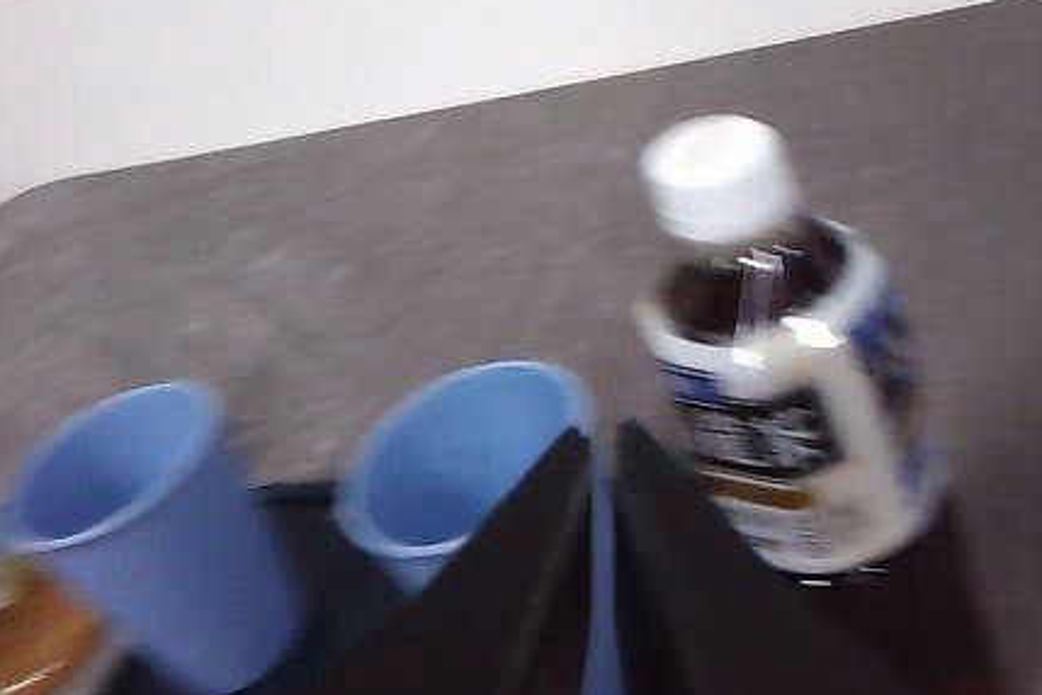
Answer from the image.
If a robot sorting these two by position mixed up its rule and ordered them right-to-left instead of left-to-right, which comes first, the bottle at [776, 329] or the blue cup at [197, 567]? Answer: The bottle
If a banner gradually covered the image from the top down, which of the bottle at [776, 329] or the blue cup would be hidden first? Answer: The bottle
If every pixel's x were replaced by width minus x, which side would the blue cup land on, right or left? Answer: Right
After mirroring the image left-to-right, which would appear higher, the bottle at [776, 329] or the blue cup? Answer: The bottle
